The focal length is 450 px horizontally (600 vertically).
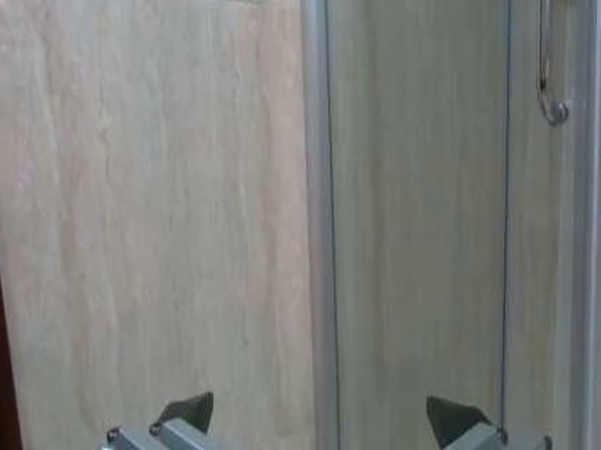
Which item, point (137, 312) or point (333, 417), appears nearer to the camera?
point (137, 312)

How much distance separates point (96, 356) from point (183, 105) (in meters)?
0.310

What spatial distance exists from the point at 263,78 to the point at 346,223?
0.232m

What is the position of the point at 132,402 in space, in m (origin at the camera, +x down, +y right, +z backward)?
(0.204, -0.257, -0.683)

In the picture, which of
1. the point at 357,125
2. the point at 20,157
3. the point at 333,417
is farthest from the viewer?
the point at 333,417

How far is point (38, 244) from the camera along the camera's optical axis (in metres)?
0.614

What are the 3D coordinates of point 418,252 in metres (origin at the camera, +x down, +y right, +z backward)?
(0.029, 0.169, -0.642)

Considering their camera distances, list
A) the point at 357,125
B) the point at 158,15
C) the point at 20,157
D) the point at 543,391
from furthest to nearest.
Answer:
the point at 357,125
the point at 158,15
the point at 20,157
the point at 543,391

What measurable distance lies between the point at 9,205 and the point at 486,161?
1.996ft

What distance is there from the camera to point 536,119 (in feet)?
1.630

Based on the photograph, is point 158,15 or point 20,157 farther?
point 158,15

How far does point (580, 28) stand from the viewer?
0.473 metres

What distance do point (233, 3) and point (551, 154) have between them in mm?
497

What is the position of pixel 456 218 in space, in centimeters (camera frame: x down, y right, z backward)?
(-0.7, 20.0, -58.0)

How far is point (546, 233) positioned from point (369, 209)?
0.286m

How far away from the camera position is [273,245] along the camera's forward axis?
0.794 m

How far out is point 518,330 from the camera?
528mm

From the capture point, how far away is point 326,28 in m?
0.793

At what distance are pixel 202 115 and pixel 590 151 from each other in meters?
0.523

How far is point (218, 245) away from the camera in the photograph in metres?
0.742

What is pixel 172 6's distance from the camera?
69.0cm

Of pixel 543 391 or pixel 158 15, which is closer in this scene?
pixel 543 391

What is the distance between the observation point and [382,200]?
0.704m
